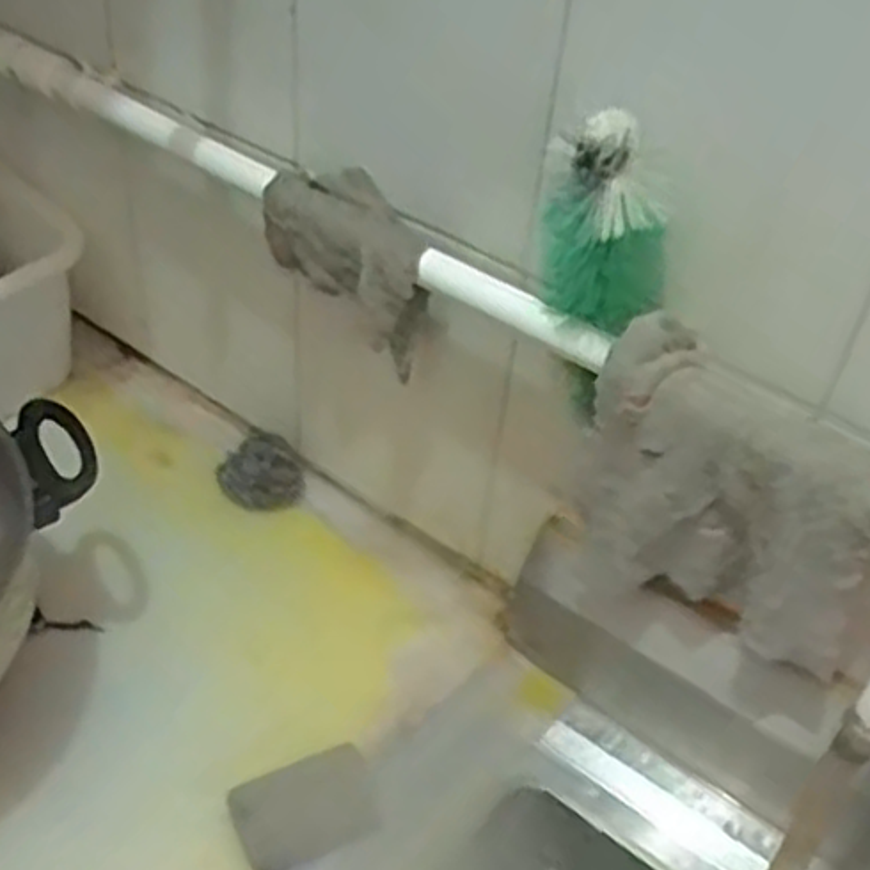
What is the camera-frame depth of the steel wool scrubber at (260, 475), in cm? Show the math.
Edges: (215, 470), (305, 470)
Physical span across the line of sight ~ 8.0 cm
Span in pixels = 305 - 215 = 90 px
Focal length ~ 1180 px
Distance = focal length * physical span / span in pixels = 1180 * 8.0 / 90 = 104.9 cm
